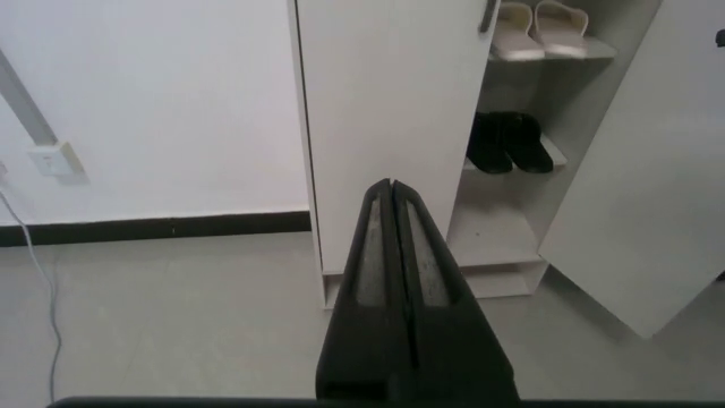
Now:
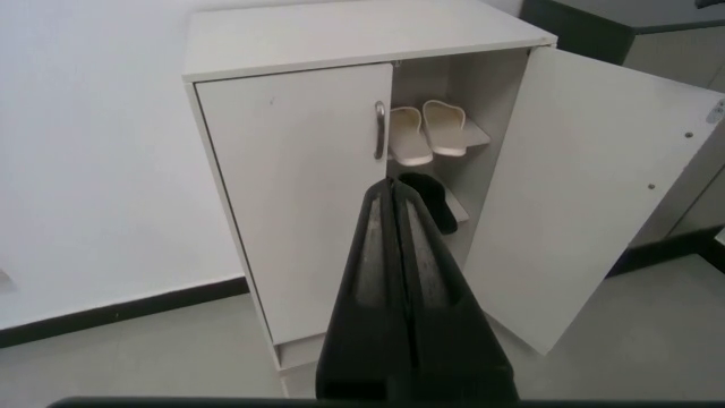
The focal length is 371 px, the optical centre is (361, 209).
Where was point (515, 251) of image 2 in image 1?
[630, 196]
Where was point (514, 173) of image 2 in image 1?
[648, 88]
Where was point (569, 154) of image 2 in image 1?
out of view
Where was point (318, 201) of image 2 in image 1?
[405, 78]
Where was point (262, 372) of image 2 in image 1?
[305, 310]
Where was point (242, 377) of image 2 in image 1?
[285, 312]
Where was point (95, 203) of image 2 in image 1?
[168, 96]
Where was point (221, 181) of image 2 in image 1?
[301, 20]
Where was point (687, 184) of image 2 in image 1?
out of view
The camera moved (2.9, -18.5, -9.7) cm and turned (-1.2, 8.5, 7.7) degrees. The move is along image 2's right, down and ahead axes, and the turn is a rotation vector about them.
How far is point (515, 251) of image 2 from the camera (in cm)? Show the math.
Match in image 1: (630, 196)
Lens distortion: small
Without the rotation = (630, 196) rotated by (1.2, -8.5, -7.7) degrees = (550, 160)
Parallax in y = 160 - 251 = -91 px
Pixels from centre = 160 - 209 = -49 px
Depth = (focal length · move down - pixels from centre · move ahead) / parallax = (371 · (-18.5) - (-49) · (-9.7)) / (-91) = (-6863.5 - 475.3) / (-91) = -7338.8 / (-91) = 80.6 cm
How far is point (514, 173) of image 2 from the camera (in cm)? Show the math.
Match in image 1: (648, 88)
Lens distortion: small
Without the rotation = (648, 88) rotated by (1.2, -8.5, -7.7) degrees = (553, 60)
Parallax in y = 60 - 173 = -113 px
Pixels from centre = 60 - 209 = -149 px
Depth = (focal length · move down - pixels from centre · move ahead) / parallax = (371 · (-18.5) - (-149) · (-9.7)) / (-113) = (-6863.5 - 1445.3) / (-113) = -8308.8 / (-113) = 73.5 cm
